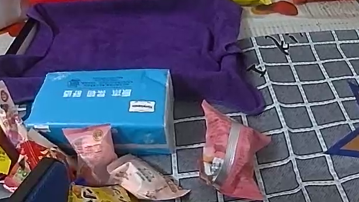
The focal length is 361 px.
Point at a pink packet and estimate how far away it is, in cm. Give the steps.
Position in the image: (232, 152)
Endpoints: (226, 196), (236, 121)
Apparent size = √((236 − 226)² + (196 − 121)²) = 76 px
Physical size ≈ 7.3 cm
Distance from the camera = focal length × physical size ÷ apparent size = 361 × 7.3 ÷ 76 = 34.7 cm
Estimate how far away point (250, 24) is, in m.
0.578
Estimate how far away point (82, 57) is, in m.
0.508
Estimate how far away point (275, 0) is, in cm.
64.5
